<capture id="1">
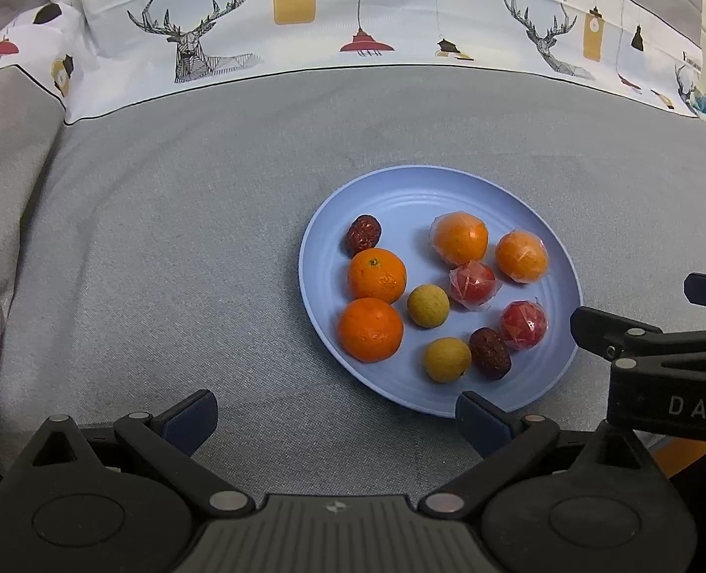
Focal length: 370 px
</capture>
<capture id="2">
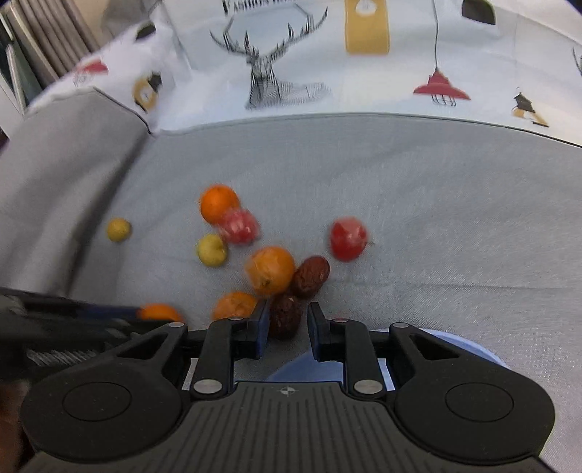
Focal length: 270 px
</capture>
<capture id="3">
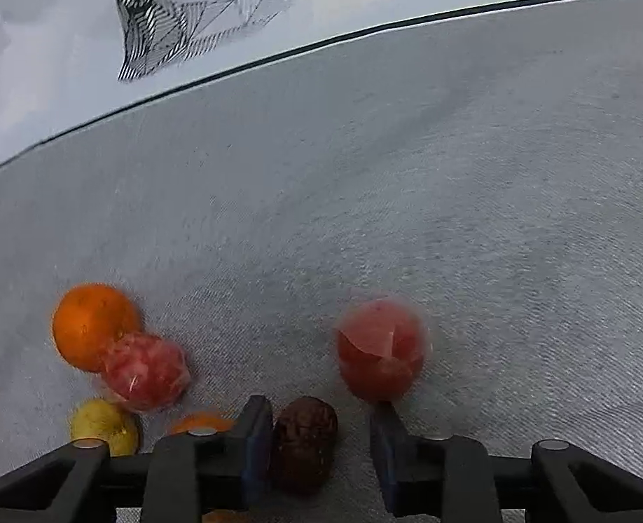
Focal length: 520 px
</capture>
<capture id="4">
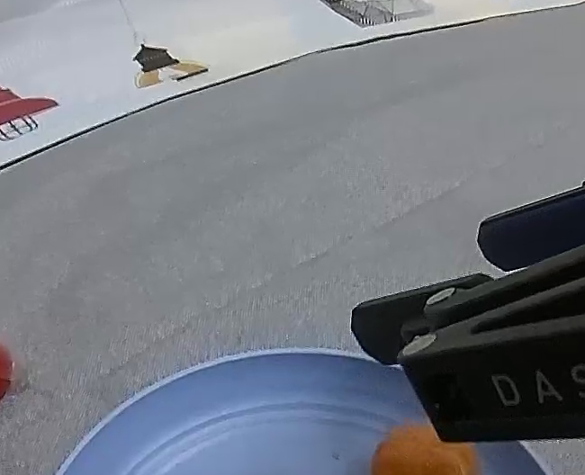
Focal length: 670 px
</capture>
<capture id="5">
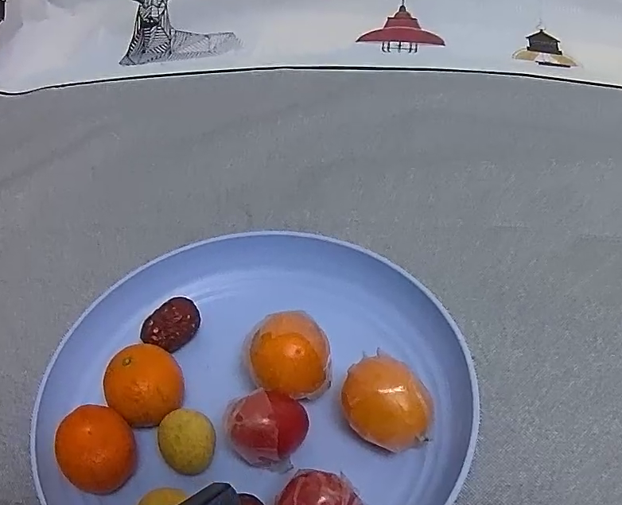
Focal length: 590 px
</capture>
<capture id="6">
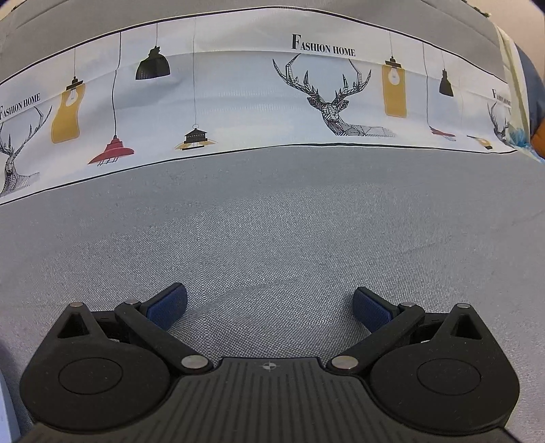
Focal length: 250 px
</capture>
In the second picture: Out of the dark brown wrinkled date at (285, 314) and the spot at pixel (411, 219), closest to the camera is the dark brown wrinkled date at (285, 314).
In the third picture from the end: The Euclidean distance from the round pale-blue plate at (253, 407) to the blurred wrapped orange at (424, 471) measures eight centimetres.
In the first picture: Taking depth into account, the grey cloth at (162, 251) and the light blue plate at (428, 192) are twenty-two centimetres apart.
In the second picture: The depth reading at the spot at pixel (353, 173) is twenty-four centimetres.
